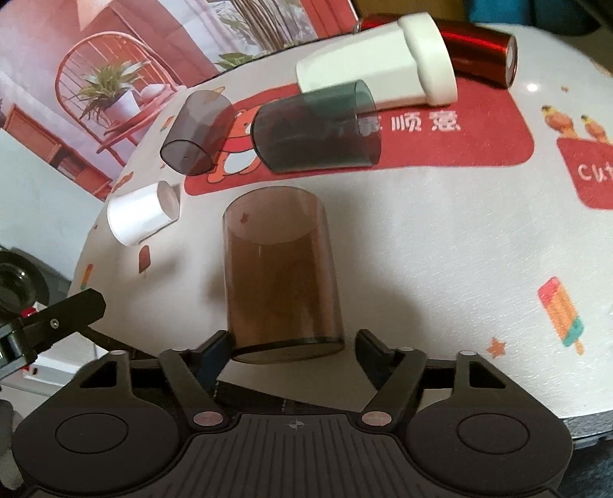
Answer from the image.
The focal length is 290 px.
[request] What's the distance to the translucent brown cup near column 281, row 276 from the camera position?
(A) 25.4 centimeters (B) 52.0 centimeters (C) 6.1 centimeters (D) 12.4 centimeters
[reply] D
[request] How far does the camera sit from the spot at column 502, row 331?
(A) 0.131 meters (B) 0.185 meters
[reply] A
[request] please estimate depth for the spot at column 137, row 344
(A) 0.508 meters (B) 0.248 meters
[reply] B
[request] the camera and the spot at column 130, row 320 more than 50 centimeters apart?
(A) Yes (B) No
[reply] B
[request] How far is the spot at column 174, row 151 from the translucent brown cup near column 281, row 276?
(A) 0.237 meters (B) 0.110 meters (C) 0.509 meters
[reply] A
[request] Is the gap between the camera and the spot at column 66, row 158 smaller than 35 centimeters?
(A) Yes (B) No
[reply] B
